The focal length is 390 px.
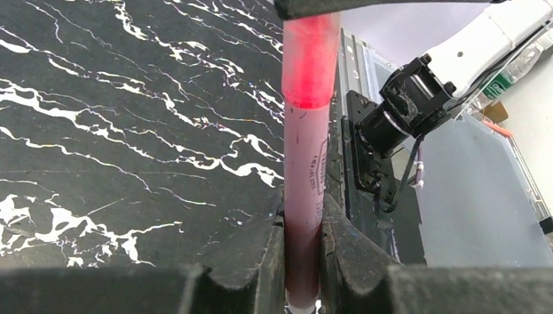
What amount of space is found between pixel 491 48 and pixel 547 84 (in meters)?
2.638

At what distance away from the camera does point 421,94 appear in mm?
460

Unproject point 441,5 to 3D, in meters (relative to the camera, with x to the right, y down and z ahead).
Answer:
(0.312, -0.285, 0.693)

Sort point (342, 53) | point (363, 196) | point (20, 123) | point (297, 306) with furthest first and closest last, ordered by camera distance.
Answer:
point (342, 53) → point (363, 196) → point (20, 123) → point (297, 306)

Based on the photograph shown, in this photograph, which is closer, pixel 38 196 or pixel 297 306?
pixel 297 306

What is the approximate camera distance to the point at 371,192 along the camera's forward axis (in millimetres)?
499

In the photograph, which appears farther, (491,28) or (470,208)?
(470,208)

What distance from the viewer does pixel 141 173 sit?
1.137 ft

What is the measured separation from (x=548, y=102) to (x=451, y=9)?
7.471 ft

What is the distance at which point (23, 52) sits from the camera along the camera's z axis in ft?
1.171

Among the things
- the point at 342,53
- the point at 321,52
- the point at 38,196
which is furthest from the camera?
the point at 342,53

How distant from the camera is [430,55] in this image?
45.0 cm

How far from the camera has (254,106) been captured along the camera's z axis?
1.580ft

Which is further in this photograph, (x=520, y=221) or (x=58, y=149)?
(x=520, y=221)

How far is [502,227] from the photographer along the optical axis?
65.0cm

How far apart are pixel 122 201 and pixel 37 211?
0.058m

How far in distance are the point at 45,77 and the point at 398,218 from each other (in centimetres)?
42.2

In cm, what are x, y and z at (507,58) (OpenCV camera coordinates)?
(27.4, -11.7, 42.9)

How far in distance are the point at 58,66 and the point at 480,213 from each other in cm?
63.9

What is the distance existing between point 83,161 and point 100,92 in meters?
0.080

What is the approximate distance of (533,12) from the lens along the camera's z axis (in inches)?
15.44

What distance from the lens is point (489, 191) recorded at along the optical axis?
70.0cm

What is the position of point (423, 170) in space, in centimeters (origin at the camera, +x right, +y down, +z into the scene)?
(24.2, 2.2, 61.0)
